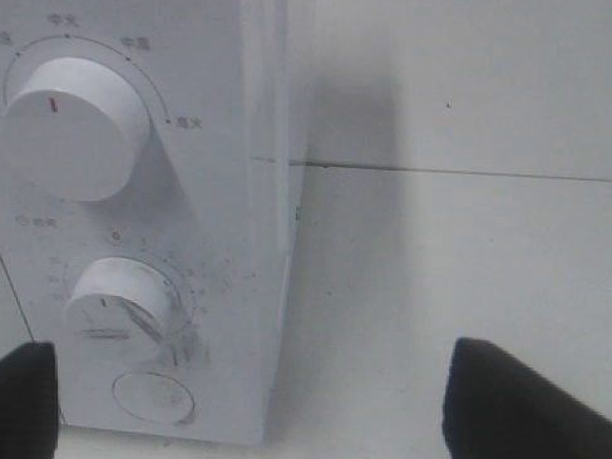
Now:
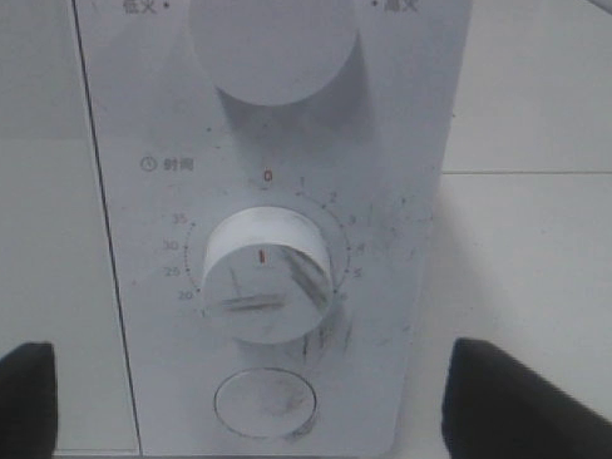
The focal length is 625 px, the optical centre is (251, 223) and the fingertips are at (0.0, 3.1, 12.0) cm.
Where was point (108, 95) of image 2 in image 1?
out of view
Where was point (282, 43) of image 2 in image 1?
[77, 161]
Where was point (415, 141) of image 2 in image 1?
[226, 219]
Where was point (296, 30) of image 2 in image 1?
[85, 153]
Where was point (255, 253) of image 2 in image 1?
[98, 300]
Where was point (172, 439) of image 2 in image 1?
[88, 415]
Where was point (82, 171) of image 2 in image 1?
out of view
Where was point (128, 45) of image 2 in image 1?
out of view
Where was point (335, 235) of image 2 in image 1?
[179, 281]
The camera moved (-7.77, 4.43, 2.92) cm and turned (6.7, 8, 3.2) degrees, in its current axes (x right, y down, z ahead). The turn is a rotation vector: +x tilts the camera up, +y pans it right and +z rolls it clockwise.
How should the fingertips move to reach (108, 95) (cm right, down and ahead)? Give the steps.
Match in image 1: out of view, so can't triangulate
Depth: about 15.9 cm
Right of the camera = (x - centre x) * depth / focal length = (108 - 251) * 15.9 / 625 = -3.6 cm
Down from the camera = (y - centre y) * depth / focal length = (95 - 223) * 15.9 / 625 = -3.3 cm
From the fingertips = (right, down, depth) - fingertips = (-3.6, -3.3, 15.9) - (0.0, 3.1, 12.0) = (-3.6, -6.4, 3.9) cm
Between the fingers? no
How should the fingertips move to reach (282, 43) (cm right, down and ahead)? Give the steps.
Match in image 1: (77, 161)
Lens distortion: small
Without the rotation = (77, 161) rotated by (-6.7, -8, -3.2) degrees = (-22, 246)
Shift in x = -22 - 282 = -304 px
Pixels from centre = -22 - 251 = -273 px
Depth = (focal length * move right - pixels from centre * move ahead) / shift = (625 * (-7.77) - (-273) * 2.92) / (-304) = (-4856.25 - (-797.16)) / (-304) = -4059.09 / (-304) = 13.4 cm
Right of the camera = (x - centre x) * depth / focal length = (282 - 251) * 13.4 / 625 = 0.7 cm
Down from the camera = (y - centre y) * depth / focal length = (43 - 223) * 13.4 / 625 = -3.9 cm
From the fingertips = (right, down, depth) - fingertips = (0.7, -3.9, 13.4) - (0.0, 3.1, 12.0) = (0.7, -7.0, 1.4) cm
Between the fingers? no
